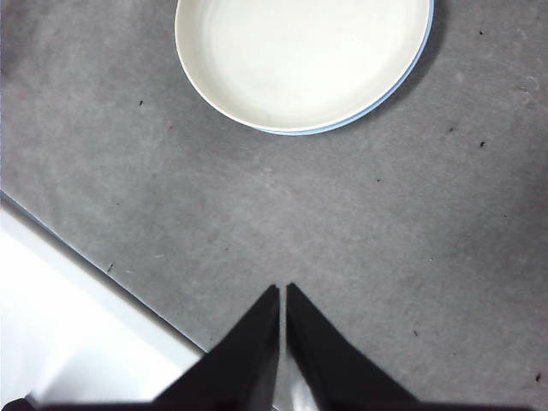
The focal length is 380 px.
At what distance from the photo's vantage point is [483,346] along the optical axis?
10.68 inches

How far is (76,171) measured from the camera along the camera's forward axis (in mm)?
382

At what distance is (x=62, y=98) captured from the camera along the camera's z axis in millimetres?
398

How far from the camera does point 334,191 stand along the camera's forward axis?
31.3 centimetres

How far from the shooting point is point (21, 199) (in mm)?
395

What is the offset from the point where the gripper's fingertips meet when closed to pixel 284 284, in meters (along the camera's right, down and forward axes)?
(0.002, 0.036, 0.190)

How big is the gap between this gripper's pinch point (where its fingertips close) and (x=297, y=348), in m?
0.029

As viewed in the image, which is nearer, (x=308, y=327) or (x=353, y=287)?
(x=308, y=327)

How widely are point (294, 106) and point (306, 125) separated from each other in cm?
2.7

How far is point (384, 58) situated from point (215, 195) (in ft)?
0.591

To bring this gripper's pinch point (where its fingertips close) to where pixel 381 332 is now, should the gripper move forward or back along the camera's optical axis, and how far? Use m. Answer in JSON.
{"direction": "forward", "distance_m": 0.166}

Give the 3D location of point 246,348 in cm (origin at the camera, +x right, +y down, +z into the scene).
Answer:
(-0.7, 3.1, 8.3)

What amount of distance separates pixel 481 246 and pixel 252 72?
233 mm

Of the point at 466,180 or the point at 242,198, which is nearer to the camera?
the point at 466,180

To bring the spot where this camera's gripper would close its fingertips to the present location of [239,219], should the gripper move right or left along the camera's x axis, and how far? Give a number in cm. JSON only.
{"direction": "left", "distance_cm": 3.7}

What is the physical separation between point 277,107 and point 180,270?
164 mm

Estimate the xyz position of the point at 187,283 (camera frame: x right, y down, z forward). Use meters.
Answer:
(-0.080, 0.069, 0.335)

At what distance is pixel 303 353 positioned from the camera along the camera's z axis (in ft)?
0.280

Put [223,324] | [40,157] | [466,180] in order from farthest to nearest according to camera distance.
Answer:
[40,157] > [223,324] > [466,180]

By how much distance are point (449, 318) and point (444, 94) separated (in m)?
0.168

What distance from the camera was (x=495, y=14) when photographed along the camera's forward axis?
29.9 cm

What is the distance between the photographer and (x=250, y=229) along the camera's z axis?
32.7 centimetres

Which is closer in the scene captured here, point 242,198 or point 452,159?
point 452,159

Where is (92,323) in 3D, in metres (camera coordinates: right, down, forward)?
(-0.172, 0.108, 0.353)

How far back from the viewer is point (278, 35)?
0.341 metres

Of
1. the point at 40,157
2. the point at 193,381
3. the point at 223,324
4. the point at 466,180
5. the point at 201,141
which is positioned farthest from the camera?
the point at 40,157

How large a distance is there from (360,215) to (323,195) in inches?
1.35
